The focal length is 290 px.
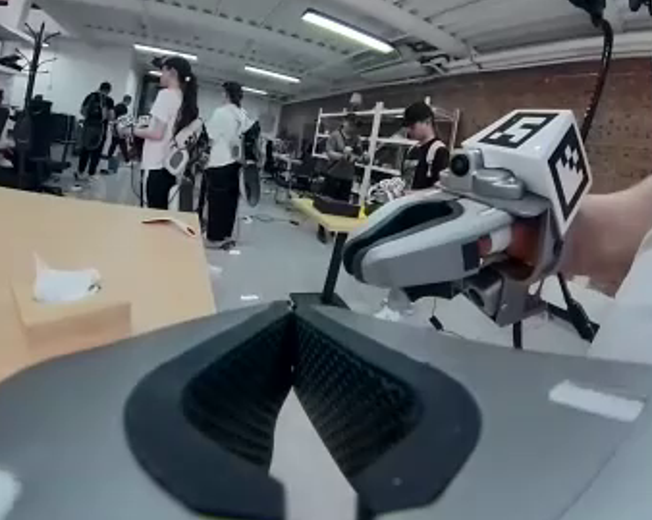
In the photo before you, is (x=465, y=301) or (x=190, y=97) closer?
(x=190, y=97)

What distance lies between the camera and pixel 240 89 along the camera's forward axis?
96.80 inches

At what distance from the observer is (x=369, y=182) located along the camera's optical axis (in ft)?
14.10

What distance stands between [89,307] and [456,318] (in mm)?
2508

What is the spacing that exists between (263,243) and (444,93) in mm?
3261

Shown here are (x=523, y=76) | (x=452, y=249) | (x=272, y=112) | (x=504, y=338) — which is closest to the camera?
(x=452, y=249)

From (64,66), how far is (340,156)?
592.1cm

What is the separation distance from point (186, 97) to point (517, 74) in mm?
3596

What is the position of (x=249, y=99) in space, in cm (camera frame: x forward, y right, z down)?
(472.5, -141.5, -297.8)

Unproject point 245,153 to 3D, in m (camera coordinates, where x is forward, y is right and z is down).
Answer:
(2.541, -0.757, -0.992)

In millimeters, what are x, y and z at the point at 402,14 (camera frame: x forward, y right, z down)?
(2409, 950, -2598)

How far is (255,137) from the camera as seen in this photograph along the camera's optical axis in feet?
8.43

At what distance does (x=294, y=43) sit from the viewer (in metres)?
3.70

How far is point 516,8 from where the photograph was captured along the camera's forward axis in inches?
75.77

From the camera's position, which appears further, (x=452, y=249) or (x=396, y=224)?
(x=396, y=224)

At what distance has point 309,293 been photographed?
2.35m

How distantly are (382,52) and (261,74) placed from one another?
7.706 feet

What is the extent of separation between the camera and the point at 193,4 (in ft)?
8.77

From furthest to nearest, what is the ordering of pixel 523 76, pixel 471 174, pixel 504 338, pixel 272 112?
pixel 272 112, pixel 523 76, pixel 504 338, pixel 471 174

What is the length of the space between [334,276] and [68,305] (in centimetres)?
179.6

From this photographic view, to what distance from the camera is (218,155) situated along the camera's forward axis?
2.46 meters

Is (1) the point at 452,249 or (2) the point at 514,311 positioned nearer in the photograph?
(1) the point at 452,249

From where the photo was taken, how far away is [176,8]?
2.69 metres
